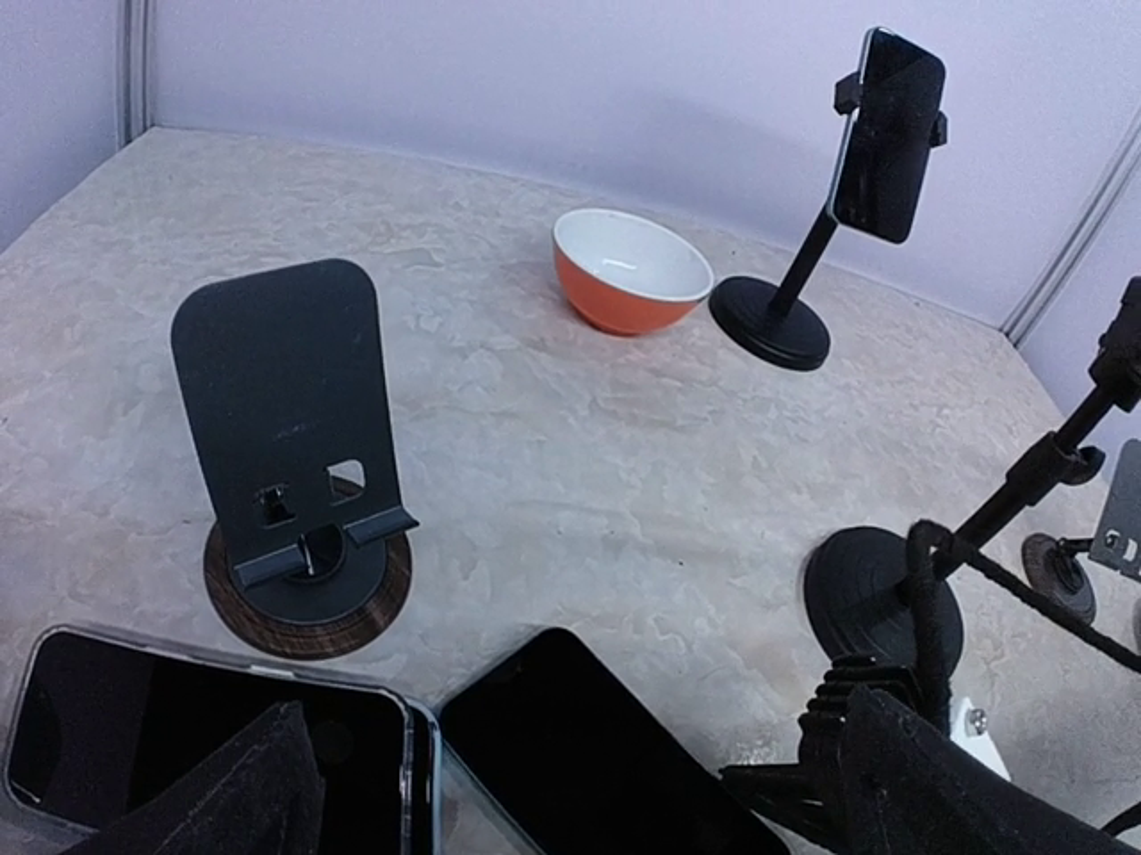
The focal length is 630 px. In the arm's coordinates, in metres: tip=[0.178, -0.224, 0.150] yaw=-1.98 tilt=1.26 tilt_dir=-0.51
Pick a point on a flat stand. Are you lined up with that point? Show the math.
Flat stand: at (295, 464)
Spot straight below the gripper: (460, 844)
Offset right in the picture ~ -0.075 m
Offset up in the picture ~ 0.100 m
Picture right, in the arm's axes = (cos(yaw), sin(yaw)) = (cos(-1.98), sin(-1.98)) = (-0.398, -0.917)
Picture up, in the arm's axes = (-sin(yaw), cos(yaw)) = (0.917, -0.398)
Move = offset right * picture right + offset up * picture up = -0.075 * (-0.398, -0.917) + 0.100 * (0.917, -0.398) = (0.122, 0.029) m
Target = tip + move = (0.178, -0.224) + (0.122, 0.029) = (0.300, -0.195) m
Length of the move = sqrt(0.122**2 + 0.029**2) = 0.125 m
Lined up (within 0.02 m)? 0.125 >= 0.02, so no
